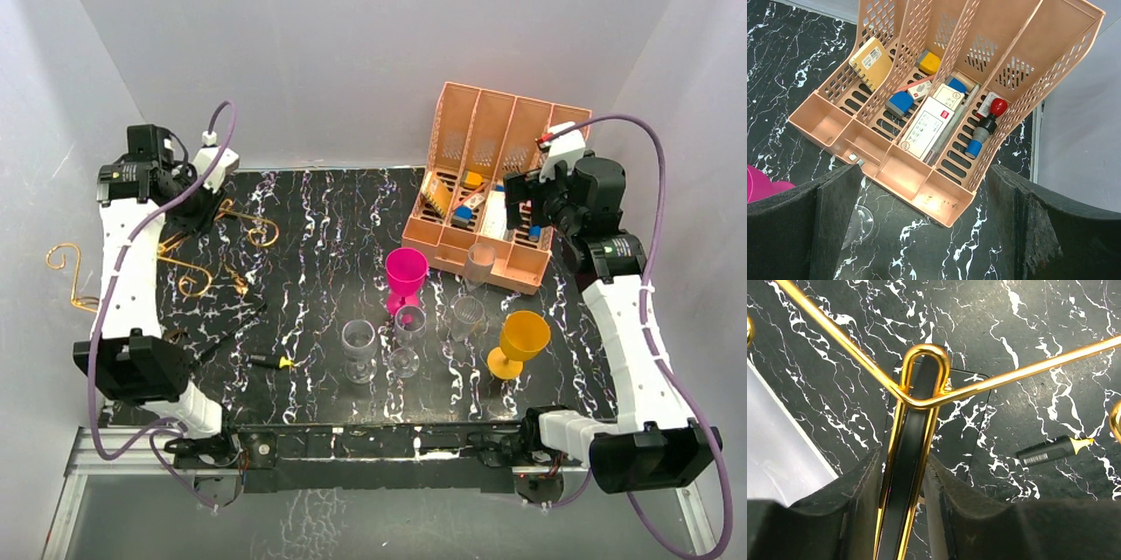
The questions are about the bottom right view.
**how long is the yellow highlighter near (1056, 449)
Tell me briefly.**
I make the yellow highlighter near (1056, 449) about 10.6 cm.

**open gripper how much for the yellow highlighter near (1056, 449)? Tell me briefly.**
My estimate is 2.9 cm.

